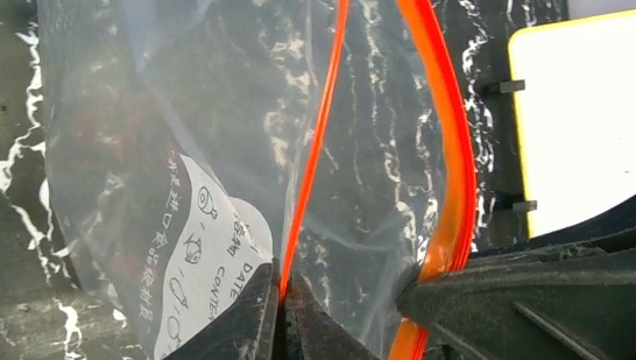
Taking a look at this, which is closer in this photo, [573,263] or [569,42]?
[573,263]

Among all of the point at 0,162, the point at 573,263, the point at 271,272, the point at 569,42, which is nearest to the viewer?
the point at 271,272

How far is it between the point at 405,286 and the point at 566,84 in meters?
0.542

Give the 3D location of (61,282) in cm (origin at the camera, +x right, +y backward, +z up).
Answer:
(-17.9, -33.5, -7.1)

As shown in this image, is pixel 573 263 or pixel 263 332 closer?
pixel 263 332

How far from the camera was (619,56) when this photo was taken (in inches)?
24.46

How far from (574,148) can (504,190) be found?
0.093m

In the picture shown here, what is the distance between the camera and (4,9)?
1.062 ft

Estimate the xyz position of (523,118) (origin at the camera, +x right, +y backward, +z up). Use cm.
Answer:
(24.6, -62.4, 7.3)

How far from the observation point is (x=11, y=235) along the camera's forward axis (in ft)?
1.045

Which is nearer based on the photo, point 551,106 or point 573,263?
point 573,263

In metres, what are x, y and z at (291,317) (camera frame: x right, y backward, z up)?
(-0.005, -0.099, -0.027)

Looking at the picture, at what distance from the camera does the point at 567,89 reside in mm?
623

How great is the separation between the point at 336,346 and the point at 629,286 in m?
0.118

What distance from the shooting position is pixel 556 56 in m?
0.619

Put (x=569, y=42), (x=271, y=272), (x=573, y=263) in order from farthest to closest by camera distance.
1. (x=569, y=42)
2. (x=573, y=263)
3. (x=271, y=272)

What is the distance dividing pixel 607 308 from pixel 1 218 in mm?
337

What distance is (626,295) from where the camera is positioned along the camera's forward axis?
0.158m

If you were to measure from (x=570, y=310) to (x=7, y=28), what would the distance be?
35.8 cm

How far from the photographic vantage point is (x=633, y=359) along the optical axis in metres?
0.163

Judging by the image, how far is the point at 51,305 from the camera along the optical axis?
331mm

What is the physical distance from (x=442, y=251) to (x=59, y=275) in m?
0.278

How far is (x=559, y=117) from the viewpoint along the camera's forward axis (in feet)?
2.050
